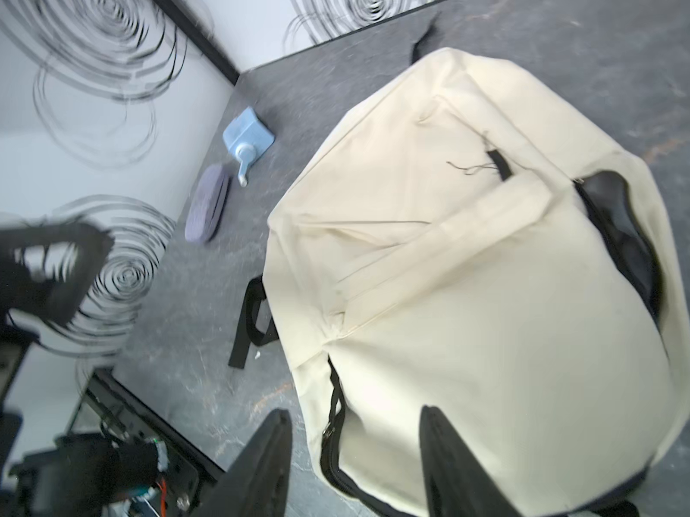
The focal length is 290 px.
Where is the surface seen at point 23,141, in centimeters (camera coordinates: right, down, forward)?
(-55.1, -18.8, 51.4)

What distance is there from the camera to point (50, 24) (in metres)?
0.53

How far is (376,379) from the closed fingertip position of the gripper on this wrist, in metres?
0.15

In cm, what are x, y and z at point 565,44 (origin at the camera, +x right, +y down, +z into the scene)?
(26.0, -23.5, 33.0)

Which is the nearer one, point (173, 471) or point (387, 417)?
point (387, 417)

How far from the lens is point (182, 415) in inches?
17.67

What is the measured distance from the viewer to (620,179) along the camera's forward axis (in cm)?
21.1

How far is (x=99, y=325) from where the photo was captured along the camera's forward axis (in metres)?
0.62

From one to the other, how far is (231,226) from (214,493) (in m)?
0.53

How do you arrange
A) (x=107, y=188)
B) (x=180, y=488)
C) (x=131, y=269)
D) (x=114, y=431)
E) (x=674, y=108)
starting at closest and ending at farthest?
(x=674, y=108) < (x=180, y=488) < (x=114, y=431) < (x=107, y=188) < (x=131, y=269)

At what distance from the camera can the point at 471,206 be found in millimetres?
252

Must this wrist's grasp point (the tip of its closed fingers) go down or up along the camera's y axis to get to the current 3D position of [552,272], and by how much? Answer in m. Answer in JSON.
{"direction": "up", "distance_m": 0.041}

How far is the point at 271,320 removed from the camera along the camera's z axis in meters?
0.41

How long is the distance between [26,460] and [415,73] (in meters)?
0.58

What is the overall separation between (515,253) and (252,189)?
0.47 meters

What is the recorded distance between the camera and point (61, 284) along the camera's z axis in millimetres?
144

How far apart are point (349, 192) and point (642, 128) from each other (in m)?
0.29

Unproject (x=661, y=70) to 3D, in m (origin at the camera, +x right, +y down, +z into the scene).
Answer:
(0.311, -0.172, 0.271)

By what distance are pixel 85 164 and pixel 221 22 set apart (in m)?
0.42

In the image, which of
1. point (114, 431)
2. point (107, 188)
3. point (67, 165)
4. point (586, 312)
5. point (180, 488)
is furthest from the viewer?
point (107, 188)

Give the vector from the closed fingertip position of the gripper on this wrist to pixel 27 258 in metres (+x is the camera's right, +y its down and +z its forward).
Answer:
(-0.160, -0.050, 0.052)

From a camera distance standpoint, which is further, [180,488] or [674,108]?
[180,488]

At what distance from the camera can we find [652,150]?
0.835 feet

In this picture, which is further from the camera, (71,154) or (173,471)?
(71,154)

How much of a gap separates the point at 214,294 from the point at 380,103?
1.272 feet

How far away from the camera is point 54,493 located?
30.9cm

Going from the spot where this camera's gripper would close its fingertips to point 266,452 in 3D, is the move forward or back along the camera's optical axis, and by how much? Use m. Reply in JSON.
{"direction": "back", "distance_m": 0.021}
